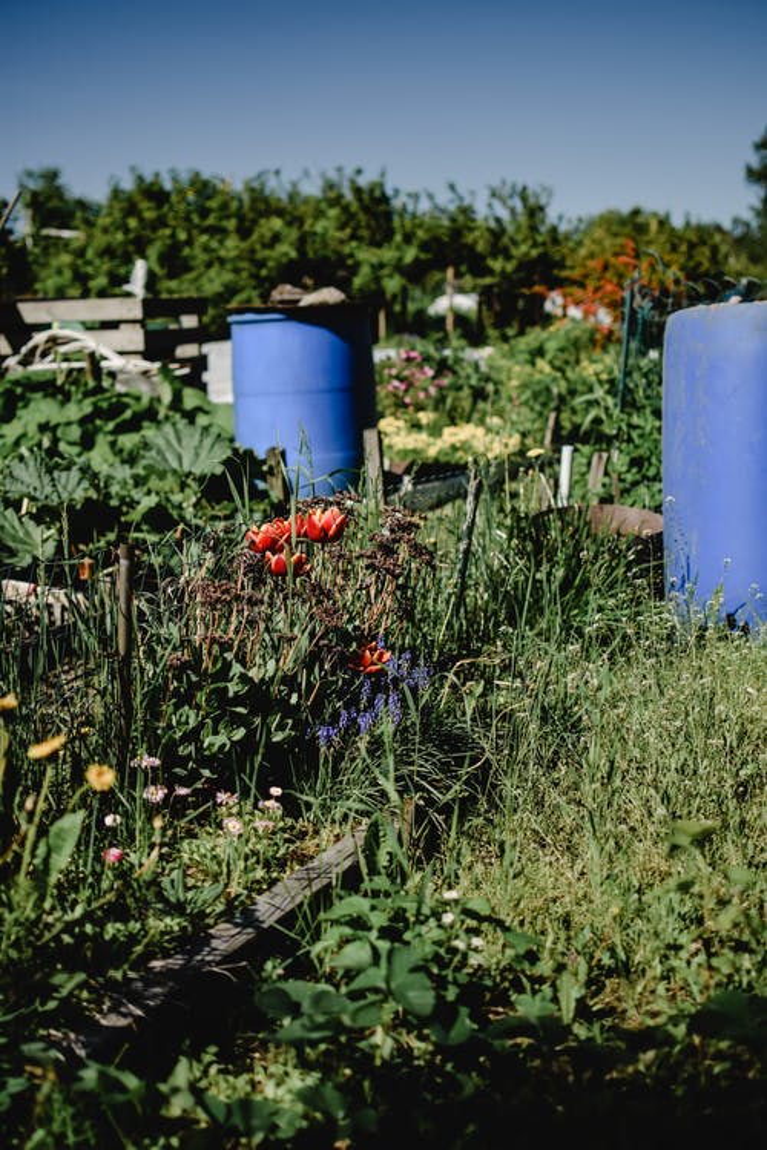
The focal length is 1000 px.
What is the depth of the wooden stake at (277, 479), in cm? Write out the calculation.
Opposite edges: (272, 447), (282, 511)
True size ≈ 26.5 cm
Apparent size = √((282 - 272)² + (511 - 447)²) = 65 px
Distance = focal length × true size / apparent size = 1000 × 26.5 / 65 = 407.7 cm
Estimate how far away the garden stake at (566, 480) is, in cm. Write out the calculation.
Opposite edges: (567, 444), (562, 507)
True size ≈ 30.3 cm
Apparent size = √((567 - 562)² + (507 - 444)²) = 63 px
Distance = focal length × true size / apparent size = 1000 × 30.3 / 63 = 481.0 cm
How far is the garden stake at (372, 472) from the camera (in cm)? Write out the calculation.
Opposite edges: (371, 427), (376, 506)
True size ≈ 29.3 cm
Apparent size = √((376 - 371)² + (506 - 427)²) = 79 px
Distance = focal length × true size / apparent size = 1000 × 29.3 / 79 = 370.9 cm
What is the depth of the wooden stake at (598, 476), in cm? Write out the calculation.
Opposite edges: (600, 451), (591, 500)
True size ≈ 25.6 cm
Apparent size = √((600 - 591)² + (500 - 451)²) = 50 px
Distance = focal length × true size / apparent size = 1000 × 25.6 / 50 = 512.0 cm
